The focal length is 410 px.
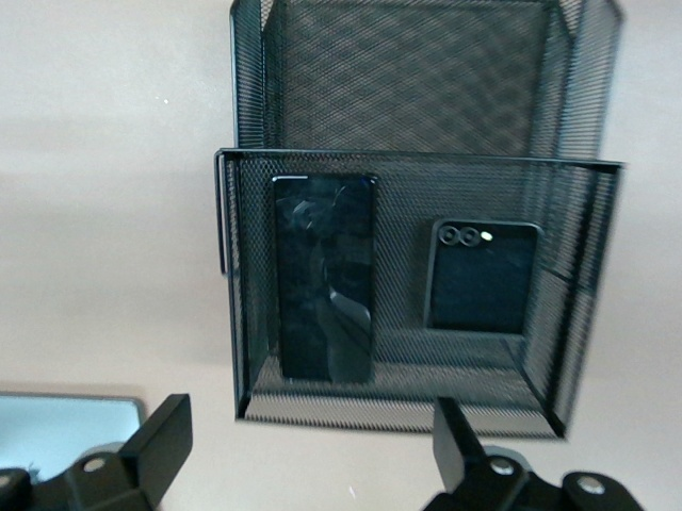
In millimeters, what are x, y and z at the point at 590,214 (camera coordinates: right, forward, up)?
(167, 276, 29)

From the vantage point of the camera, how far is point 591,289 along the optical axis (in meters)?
0.283

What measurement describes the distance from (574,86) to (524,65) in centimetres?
7.6

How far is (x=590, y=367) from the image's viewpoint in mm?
448

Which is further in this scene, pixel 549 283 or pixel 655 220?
pixel 655 220

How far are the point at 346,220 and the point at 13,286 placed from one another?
0.423m

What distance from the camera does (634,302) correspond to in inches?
16.75

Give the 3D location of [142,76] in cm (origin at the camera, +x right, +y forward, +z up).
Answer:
(-19.4, 39.5, 17.5)

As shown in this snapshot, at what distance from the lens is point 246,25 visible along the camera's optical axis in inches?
10.96

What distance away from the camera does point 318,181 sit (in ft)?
0.891

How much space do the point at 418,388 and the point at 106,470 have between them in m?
0.275

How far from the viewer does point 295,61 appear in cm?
38.1

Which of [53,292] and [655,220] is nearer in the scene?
[655,220]

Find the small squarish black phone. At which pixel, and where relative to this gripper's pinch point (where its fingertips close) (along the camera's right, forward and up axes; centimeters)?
(480, 276), offset (10.3, 11.6, 4.7)

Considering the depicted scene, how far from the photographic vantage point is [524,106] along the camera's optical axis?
14.93 inches

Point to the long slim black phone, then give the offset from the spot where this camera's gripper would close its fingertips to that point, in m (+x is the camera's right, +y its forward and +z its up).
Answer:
(324, 277), offset (-0.003, 0.126, 0.046)

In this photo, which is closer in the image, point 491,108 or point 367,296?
point 367,296

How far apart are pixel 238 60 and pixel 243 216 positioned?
103mm

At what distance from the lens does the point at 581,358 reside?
0.287 m
